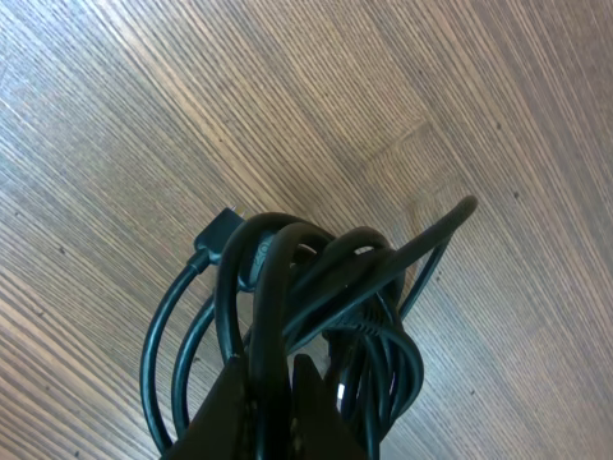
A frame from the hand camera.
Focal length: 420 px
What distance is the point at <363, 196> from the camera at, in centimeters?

23.0 cm

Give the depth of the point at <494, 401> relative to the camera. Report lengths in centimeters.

30.8 cm

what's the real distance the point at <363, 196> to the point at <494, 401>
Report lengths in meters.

0.193 m

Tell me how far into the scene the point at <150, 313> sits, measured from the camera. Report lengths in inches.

8.9 in

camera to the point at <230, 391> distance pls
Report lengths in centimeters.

7.2 cm

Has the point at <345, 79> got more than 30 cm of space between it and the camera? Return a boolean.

false

